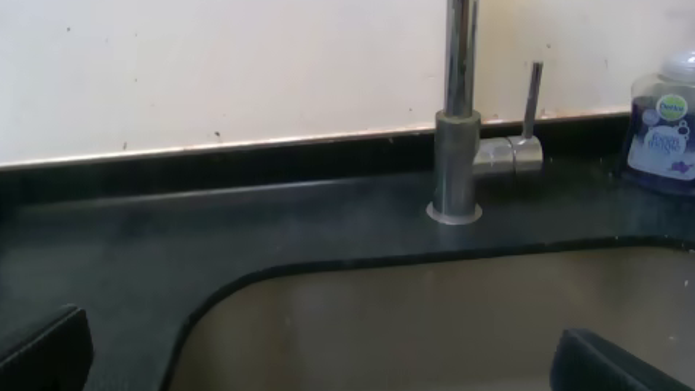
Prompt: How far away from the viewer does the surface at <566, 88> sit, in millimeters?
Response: 496 millimeters

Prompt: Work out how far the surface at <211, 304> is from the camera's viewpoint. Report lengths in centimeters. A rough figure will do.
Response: 36 centimeters

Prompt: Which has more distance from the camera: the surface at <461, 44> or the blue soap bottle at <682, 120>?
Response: the blue soap bottle at <682, 120>

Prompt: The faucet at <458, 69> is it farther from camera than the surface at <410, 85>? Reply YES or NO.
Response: NO

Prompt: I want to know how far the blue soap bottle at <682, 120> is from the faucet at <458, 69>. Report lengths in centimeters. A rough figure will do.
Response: 21 centimeters

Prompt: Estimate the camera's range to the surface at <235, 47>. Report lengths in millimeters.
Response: 455 millimeters

